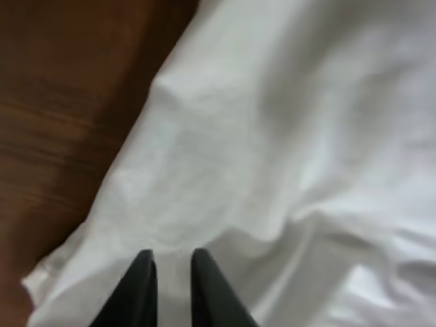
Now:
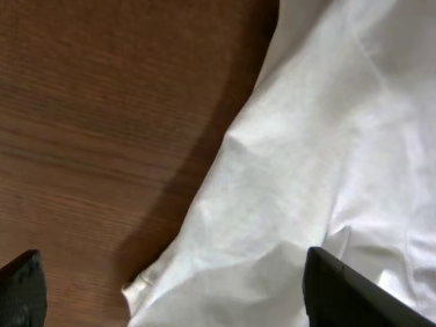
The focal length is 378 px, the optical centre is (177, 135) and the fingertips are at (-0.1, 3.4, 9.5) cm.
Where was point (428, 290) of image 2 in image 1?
[412, 289]
